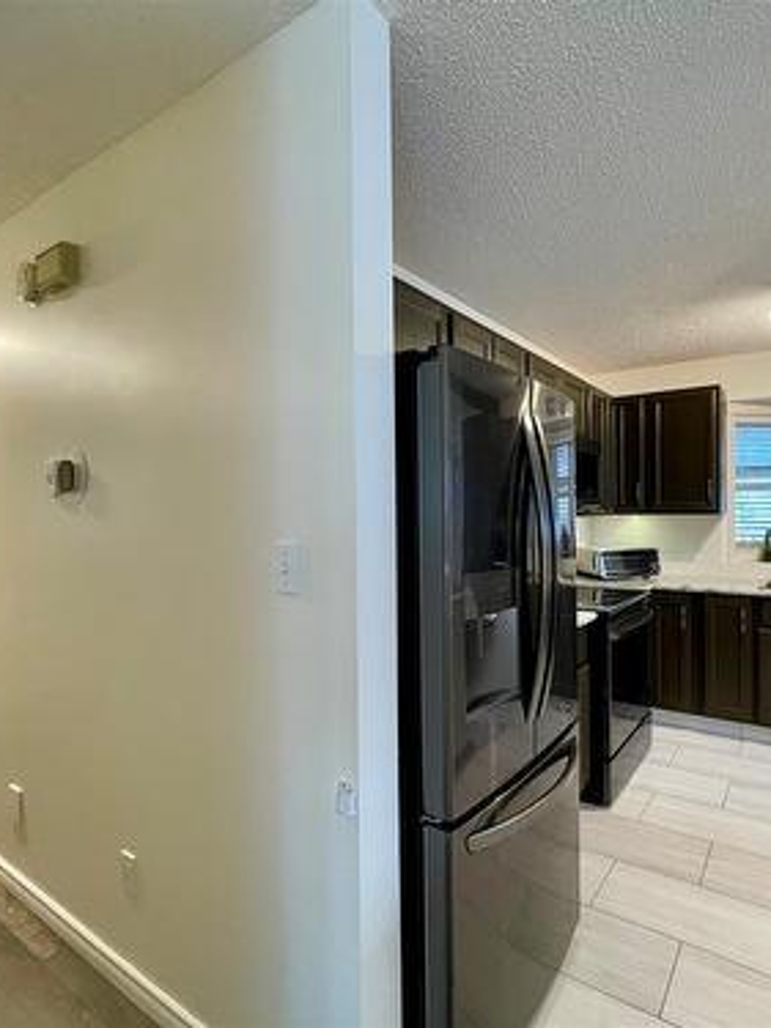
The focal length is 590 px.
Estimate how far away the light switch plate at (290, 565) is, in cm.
136.2
